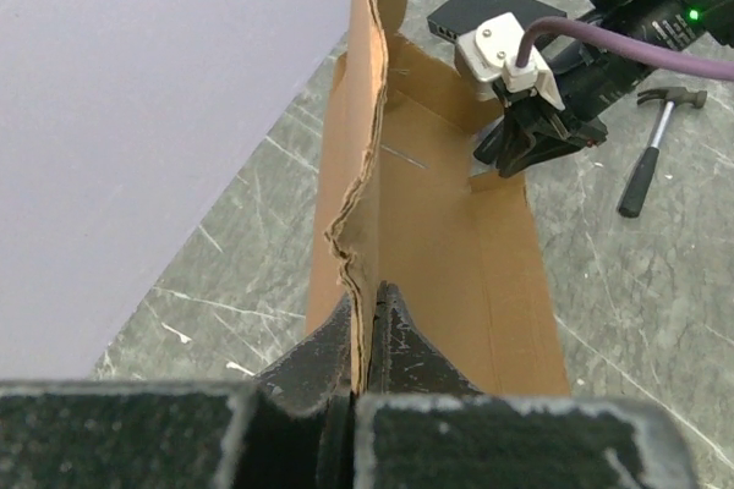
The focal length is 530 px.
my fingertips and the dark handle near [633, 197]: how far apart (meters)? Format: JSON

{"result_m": 0.423}

